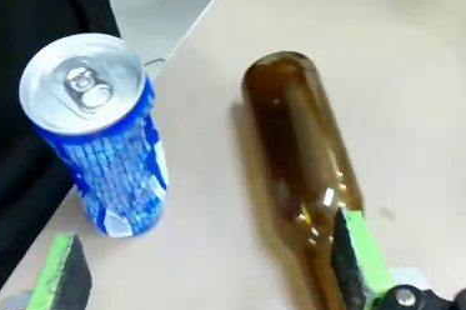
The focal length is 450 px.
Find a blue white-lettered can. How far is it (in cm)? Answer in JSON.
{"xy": [88, 95], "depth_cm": 17.4}
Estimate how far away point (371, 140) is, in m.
0.31
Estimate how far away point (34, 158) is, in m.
0.30
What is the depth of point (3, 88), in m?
0.26
